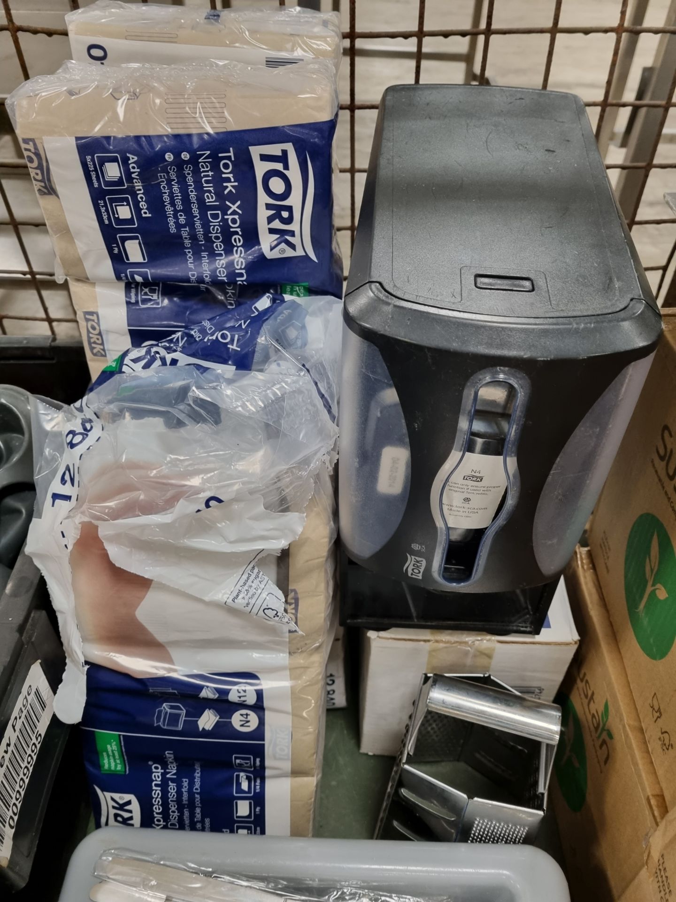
Measure longest side of the plastic wrapped napkin pack at (199, 569).
[A] 333 millimeters
[B] 725 millimeters
-> A
Not the length, the width: how wide is the plastic wrapped napkin pack at (199, 569)?
[A] 380 millimeters
[B] 742 millimeters
[C] 194 millimeters
-> C
Depth reading at the plastic wrapped napkin pack at (199, 569)?
[A] 435 millimeters
[B] 970 millimeters
[C] 650 millimeters
-> C
How broad is the dispenser lid?
[A] 99 millimeters
[B] 176 millimeters
[C] 562 millimeters
[D] 314 millimeters
-> B
Say the depth of the small white box at (459, 657).
[A] 769 millimeters
[B] 410 millimeters
-> A
